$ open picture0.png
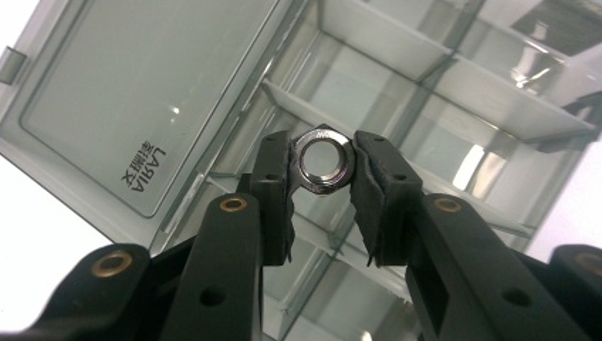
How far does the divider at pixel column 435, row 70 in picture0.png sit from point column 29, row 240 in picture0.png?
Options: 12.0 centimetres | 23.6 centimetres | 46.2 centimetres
23.6 centimetres
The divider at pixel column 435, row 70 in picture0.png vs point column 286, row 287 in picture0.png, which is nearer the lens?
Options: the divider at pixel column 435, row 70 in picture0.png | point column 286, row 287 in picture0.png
the divider at pixel column 435, row 70 in picture0.png
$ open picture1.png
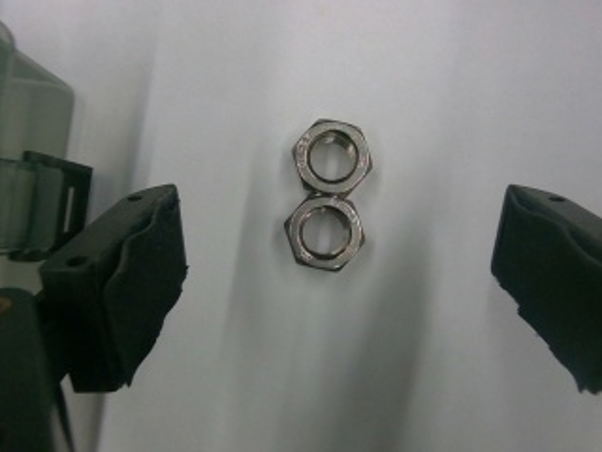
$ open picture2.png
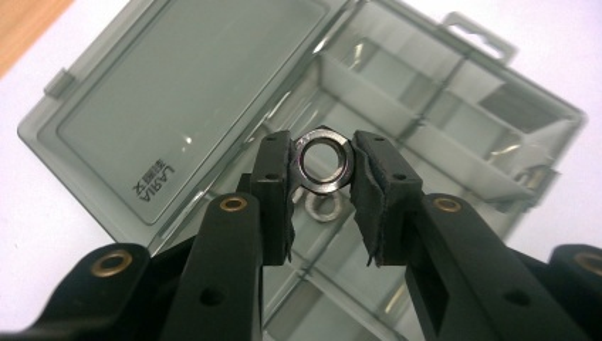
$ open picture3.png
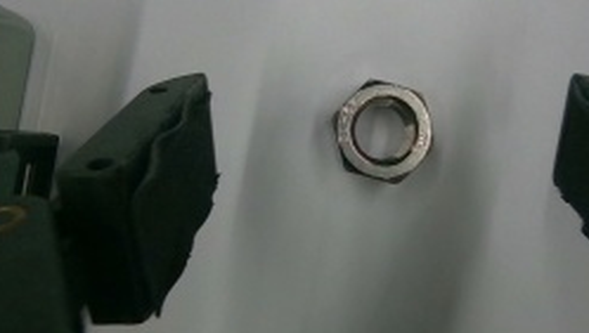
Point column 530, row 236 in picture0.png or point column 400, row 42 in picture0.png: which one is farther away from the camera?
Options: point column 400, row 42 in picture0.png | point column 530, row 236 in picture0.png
point column 530, row 236 in picture0.png
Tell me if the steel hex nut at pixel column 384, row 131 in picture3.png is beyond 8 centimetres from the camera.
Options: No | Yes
Yes
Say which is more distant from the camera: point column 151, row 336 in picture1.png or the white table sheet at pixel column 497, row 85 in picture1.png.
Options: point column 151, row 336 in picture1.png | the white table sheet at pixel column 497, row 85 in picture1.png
the white table sheet at pixel column 497, row 85 in picture1.png
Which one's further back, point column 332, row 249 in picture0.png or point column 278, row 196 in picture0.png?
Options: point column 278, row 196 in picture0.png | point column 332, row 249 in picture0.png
point column 332, row 249 in picture0.png
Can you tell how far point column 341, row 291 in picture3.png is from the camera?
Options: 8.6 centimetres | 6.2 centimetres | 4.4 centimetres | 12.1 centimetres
12.1 centimetres
